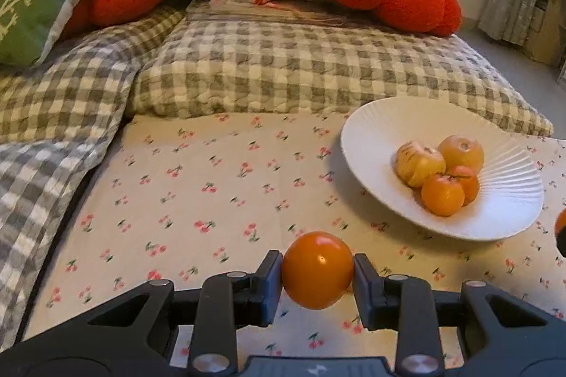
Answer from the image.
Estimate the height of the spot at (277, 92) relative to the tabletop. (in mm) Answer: It's 26mm up.
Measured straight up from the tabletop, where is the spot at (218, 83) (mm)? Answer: Its height is 37mm.
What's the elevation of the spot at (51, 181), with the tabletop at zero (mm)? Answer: It's 42mm up.
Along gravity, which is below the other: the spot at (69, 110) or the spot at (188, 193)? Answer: It's the spot at (188, 193).
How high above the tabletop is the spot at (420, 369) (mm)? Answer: It's 173mm up.
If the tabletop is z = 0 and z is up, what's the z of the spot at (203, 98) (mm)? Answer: Its height is 21mm.
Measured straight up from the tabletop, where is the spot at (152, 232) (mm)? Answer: Its height is 0mm.
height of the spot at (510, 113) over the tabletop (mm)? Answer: It's 25mm up.
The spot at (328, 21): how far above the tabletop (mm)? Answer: Its height is 67mm.
